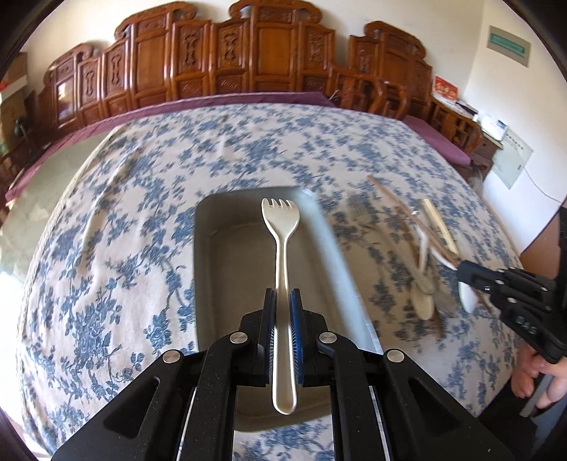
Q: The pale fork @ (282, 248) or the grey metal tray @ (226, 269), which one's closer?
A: pale fork
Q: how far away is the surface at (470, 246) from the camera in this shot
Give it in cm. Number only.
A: 28.3
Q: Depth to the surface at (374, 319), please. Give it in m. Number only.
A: 0.202
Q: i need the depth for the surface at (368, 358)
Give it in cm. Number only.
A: 6.8
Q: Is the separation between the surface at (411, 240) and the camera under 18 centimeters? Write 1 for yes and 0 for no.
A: 0
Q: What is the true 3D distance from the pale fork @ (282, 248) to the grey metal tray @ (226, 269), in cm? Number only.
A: 10.2
